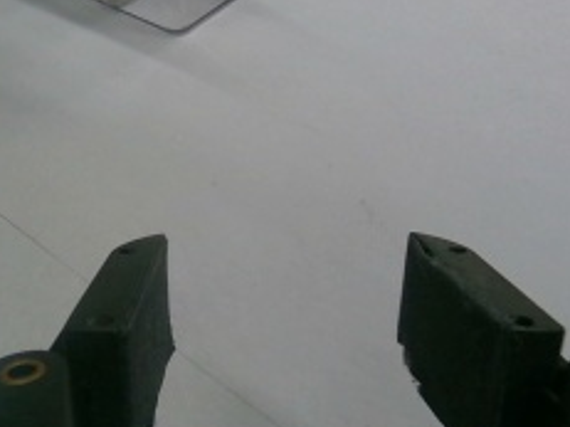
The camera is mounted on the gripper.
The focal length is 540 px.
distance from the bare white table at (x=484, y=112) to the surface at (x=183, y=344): 16.6 centimetres
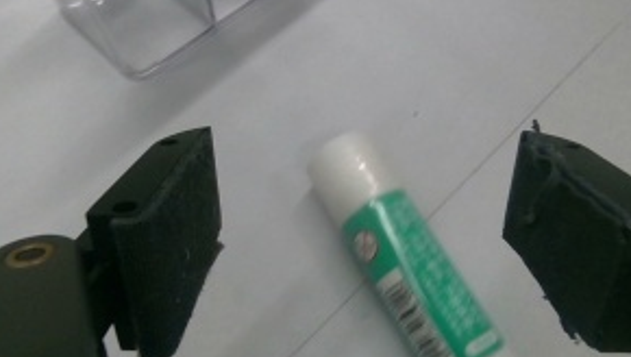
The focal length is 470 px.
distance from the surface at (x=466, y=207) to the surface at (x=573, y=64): 9.1 centimetres
